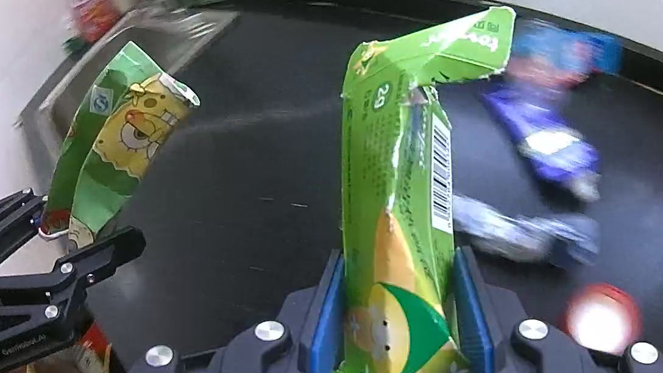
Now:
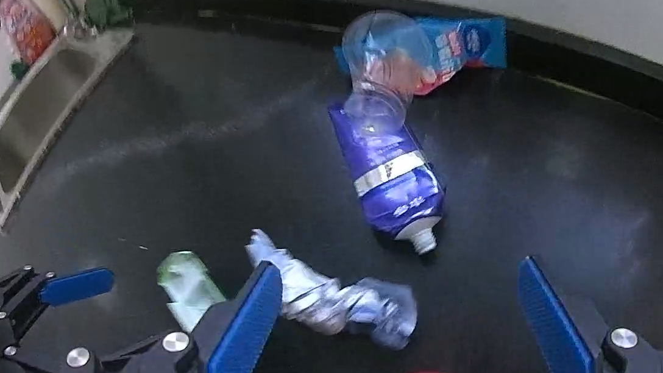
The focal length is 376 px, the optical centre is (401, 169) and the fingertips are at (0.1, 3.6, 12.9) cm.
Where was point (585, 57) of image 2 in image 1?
out of view
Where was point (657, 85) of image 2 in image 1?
out of view
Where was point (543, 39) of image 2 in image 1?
[646, 54]
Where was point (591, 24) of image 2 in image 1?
out of view
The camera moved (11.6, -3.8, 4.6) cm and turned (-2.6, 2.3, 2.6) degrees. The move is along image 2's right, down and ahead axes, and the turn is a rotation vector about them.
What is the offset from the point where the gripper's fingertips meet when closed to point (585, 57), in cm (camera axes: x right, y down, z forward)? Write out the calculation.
Same point in image 1: out of view, so can't triangulate
Estimated depth ~ 25.3 cm
Right of the camera ~ 14.0 cm
Down from the camera ~ -8.5 cm
From the fingertips = (right, down, depth) - fingertips = (14.0, -8.5, 25.3) - (0.1, 3.6, 12.9) = (13.9, -12.1, 12.4) cm
Between the fingers? no
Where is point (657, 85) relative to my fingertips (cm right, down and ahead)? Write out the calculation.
Same point in image 1: out of view, so can't triangulate
Estimated depth ~ 23.2 cm
Right of the camera ~ 19.4 cm
Down from the camera ~ -6.3 cm
From the fingertips = (right, down, depth) - fingertips = (19.4, -6.3, 23.2) - (0.1, 3.6, 12.9) = (19.3, -9.9, 10.3) cm
Between the fingers? no
